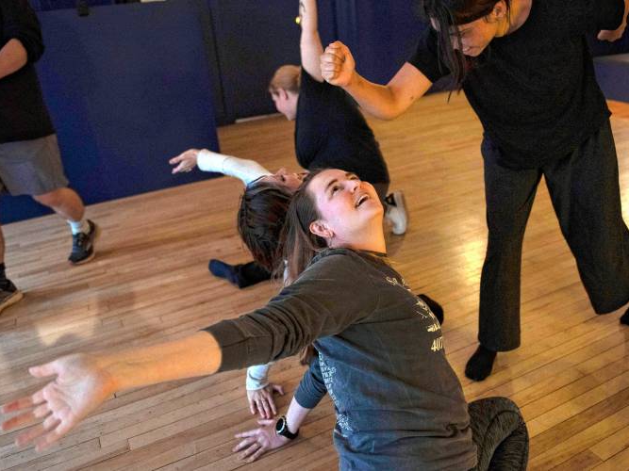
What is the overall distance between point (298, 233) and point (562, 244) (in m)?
1.95

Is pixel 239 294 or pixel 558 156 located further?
pixel 239 294

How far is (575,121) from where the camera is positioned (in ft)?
5.01

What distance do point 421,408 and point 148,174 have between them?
336 centimetres

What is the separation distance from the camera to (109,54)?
363 centimetres

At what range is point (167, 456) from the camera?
1654mm

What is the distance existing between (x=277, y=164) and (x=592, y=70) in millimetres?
3092

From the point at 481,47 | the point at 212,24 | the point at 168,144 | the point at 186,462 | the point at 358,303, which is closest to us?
the point at 358,303

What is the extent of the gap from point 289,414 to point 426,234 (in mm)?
1607

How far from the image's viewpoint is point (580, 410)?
66.2 inches

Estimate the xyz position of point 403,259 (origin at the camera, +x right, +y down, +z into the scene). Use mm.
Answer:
(432, 117, 2701)

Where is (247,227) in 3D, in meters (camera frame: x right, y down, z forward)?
(-0.18, -0.02, 1.46)

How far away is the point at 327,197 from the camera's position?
3.78 ft

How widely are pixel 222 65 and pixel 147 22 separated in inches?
89.9

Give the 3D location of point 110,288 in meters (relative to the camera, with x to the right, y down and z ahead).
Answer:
(-0.99, 0.26, 2.70)

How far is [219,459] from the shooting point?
5.34ft

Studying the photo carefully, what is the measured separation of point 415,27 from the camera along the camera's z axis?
6.52 metres

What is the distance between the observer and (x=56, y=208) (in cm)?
287

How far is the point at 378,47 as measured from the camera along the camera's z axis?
20.9 ft

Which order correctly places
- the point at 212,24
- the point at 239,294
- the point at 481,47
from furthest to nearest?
the point at 212,24 > the point at 239,294 > the point at 481,47

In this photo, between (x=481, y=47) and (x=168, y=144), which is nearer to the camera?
(x=481, y=47)

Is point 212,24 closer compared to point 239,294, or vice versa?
point 239,294

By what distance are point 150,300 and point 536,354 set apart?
5.40ft
